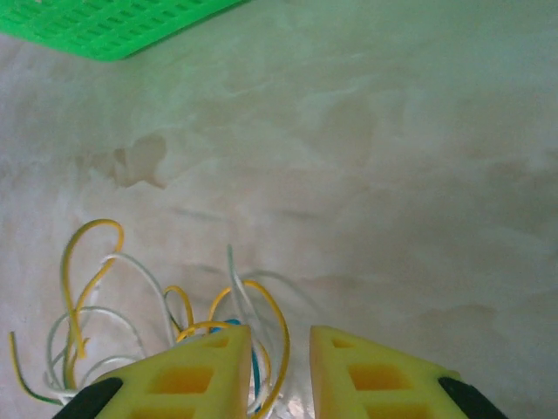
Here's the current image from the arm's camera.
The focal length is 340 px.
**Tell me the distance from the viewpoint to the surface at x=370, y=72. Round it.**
~12 centimeters.

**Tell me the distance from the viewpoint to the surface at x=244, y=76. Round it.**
~14 centimeters.

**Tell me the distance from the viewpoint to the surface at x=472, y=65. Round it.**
~10 centimeters.

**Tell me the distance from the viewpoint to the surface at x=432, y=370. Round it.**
~7 centimeters.

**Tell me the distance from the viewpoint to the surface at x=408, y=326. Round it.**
~10 centimeters.

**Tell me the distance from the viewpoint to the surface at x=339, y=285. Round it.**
~11 centimeters.

